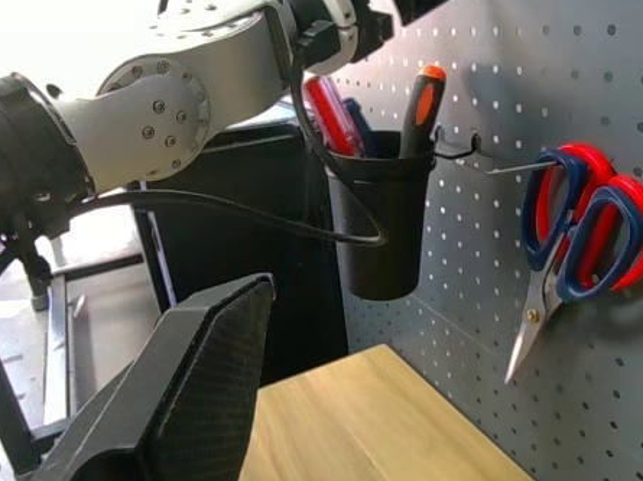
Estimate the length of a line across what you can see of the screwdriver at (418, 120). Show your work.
Actual size ≈ 6.2 cm
Edge pixels: (409, 156), (434, 66)
Size in pixels = √((434 − 409)² + (156 − 66)²) = 93 px
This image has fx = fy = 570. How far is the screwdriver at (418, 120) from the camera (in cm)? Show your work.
Depth = focal length × actual size / size in pixels = 570 × 6.2 / 93 = 38.0 cm
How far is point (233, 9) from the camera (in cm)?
26.0
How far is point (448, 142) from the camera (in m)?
0.457
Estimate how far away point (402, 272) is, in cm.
42.5
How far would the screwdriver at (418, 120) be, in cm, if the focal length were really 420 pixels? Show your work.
Depth = focal length × actual size / size in pixels = 420 × 6.2 / 93 = 28.0 cm
